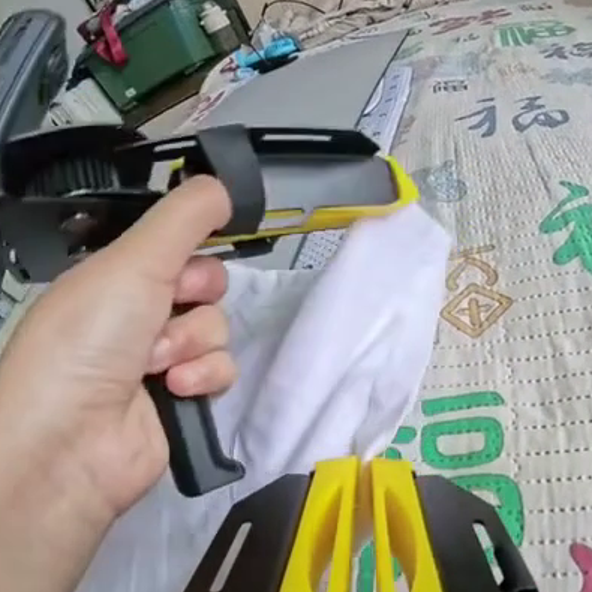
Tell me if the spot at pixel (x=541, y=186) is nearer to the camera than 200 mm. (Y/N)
N
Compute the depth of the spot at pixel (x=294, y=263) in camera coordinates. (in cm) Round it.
33 cm
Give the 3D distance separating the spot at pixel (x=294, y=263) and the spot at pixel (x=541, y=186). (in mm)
190 mm
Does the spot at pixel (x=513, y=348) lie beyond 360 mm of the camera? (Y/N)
N
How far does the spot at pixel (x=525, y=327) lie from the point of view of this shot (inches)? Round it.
8 in
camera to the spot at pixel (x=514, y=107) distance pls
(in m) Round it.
0.41 m
